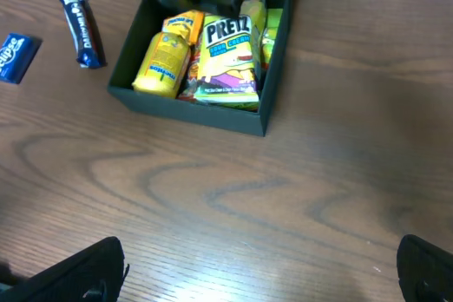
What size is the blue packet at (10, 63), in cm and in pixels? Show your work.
Real size ≈ 8.0 cm
Endpoints: (1, 80), (26, 35)
Size in pixels = √((26 - 1)² + (80 - 35)²) = 51 px
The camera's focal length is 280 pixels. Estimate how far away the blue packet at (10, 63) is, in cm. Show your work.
Depth = focal length × real size / size in pixels = 280 × 8.0 / 51 = 43.9 cm
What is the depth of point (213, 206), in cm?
37.5
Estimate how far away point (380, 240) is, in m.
0.349
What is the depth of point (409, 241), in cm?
8.7
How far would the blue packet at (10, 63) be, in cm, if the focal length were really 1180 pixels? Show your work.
Depth = focal length × real size / size in pixels = 1180 × 8.0 / 51 = 185.1 cm
